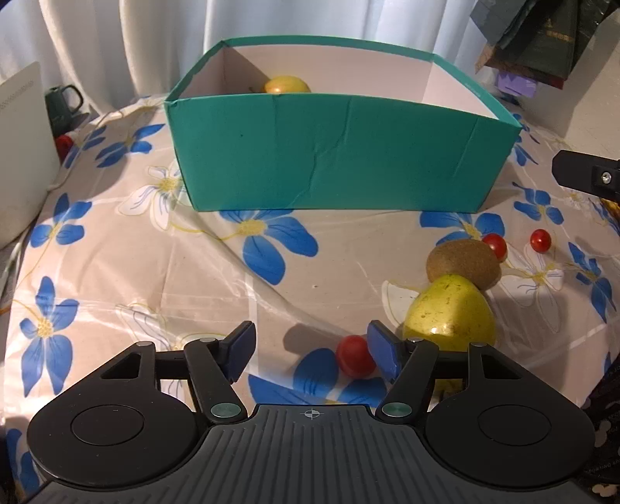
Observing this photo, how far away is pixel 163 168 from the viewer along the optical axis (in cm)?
27.3

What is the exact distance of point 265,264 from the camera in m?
0.22

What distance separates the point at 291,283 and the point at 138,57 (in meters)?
0.45

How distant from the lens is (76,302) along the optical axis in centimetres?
18.3

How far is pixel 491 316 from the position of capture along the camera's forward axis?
0.15 meters

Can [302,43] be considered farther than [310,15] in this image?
No

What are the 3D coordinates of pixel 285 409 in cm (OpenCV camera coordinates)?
(-0.6, 3.6, 6.1)

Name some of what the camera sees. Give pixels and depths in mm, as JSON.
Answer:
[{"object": "teal box", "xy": [333, 155], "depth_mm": 205}, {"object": "kiwi", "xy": [463, 264], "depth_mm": 191}, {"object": "cherry tomato", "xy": [355, 356], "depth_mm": 163}, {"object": "yellow-green pear", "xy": [450, 314], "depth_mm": 144}]

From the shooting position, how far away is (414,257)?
0.758 feet

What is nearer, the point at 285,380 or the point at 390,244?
the point at 285,380

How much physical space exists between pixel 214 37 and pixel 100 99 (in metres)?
0.23

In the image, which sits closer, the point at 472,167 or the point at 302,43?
the point at 472,167

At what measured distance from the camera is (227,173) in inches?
8.35

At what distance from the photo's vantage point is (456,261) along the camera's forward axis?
192 millimetres

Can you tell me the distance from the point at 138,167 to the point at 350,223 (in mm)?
246

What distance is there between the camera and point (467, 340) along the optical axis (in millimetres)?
136

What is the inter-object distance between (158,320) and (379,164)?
20.2 cm

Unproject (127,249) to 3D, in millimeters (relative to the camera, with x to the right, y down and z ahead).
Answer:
(-159, -5, 217)
